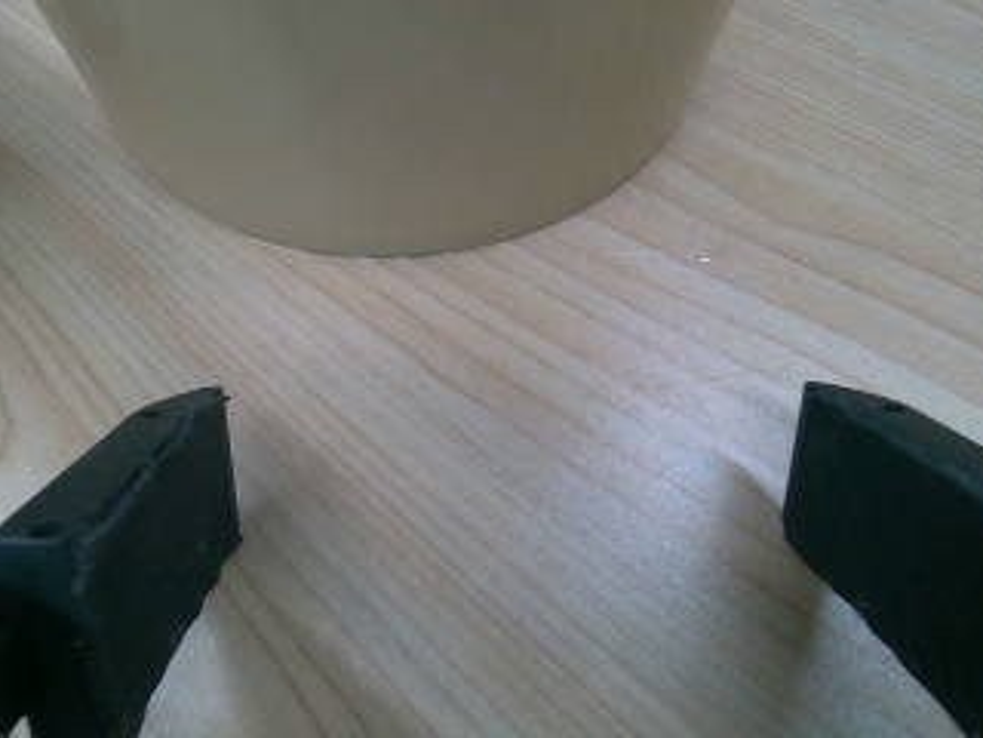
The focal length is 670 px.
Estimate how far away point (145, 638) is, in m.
0.06
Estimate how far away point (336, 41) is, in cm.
8.4
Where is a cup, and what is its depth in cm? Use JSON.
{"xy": [364, 127], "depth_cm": 9.7}
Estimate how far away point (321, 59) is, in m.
0.09
